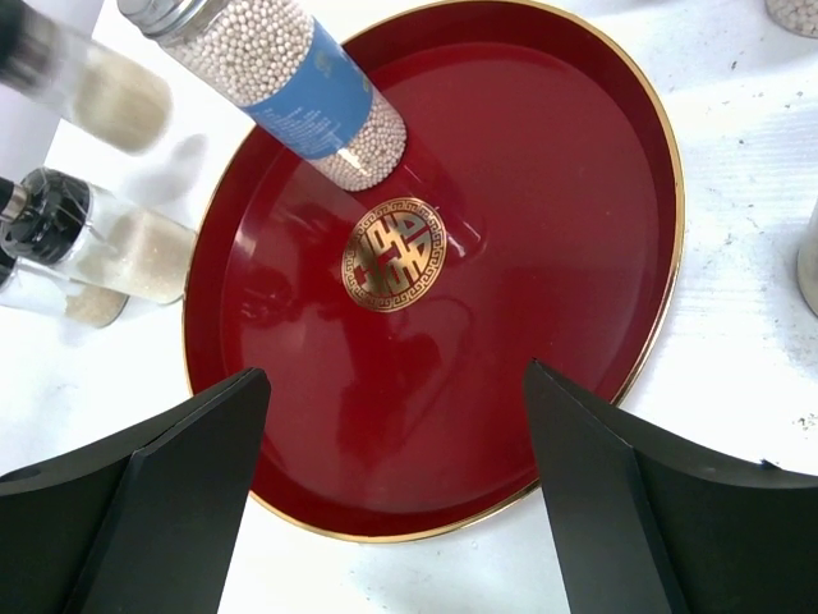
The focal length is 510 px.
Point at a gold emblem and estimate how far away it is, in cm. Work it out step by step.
Position in the image: (393, 253)
Opposite edges: (371, 310), (418, 200)
Span in the image = sqrt((418 - 371)^2 + (310 - 200)^2) = 120 px
Physical span: about 7.0 cm
Depth = focal length * physical span / span in the image = 510 * 7.0 / 120 = 29.8 cm
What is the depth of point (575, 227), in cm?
24.0
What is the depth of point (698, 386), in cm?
20.1
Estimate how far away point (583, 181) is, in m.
0.24
